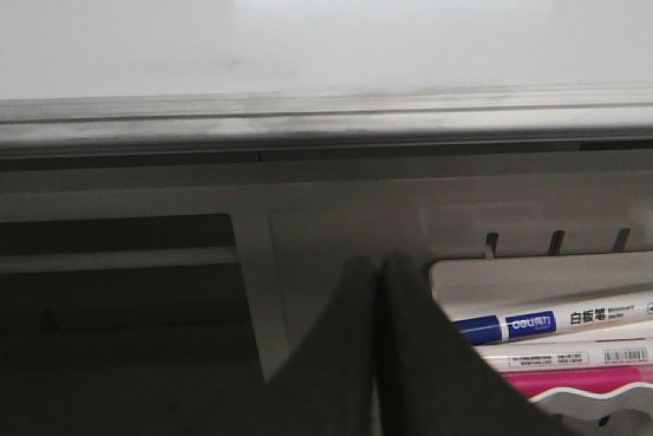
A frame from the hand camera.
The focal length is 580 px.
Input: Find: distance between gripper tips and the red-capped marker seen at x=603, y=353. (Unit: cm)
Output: Distance from the claw tips to the red-capped marker seen at x=603, y=353 is estimated at 24.5 cm.
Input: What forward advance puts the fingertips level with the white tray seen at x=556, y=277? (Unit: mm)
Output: Only counting the approach direction, the white tray seen at x=556, y=277 is forward of the fingertip plane by 208 mm.
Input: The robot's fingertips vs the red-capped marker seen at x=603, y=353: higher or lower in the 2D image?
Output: In the 2D image, the robot's fingertips appear higher than the red-capped marker seen at x=603, y=353.
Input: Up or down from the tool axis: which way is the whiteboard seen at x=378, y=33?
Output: In the gripper's own frame, the vertical direction toward the whiteboard seen at x=378, y=33 is up.
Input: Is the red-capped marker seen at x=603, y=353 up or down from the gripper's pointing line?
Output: To aim directly at the red-capped marker seen at x=603, y=353, the end effector must shift, in its own frame, down.
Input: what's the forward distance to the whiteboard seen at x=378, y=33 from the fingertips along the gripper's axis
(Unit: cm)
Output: Along where the gripper points, the separation between its tips and the whiteboard seen at x=378, y=33 is 17.0 cm.
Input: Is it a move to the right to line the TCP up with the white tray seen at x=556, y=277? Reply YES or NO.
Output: YES
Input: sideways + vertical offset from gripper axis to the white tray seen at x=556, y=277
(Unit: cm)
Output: To line the gripper up with the white tray seen at x=556, y=277 in its own frame, it should move 11.1 cm right and 13.5 cm down.
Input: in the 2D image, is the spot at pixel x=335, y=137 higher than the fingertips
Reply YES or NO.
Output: YES.
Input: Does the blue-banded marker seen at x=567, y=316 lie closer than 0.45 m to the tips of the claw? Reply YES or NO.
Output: YES
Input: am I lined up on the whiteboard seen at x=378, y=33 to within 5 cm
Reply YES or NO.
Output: YES
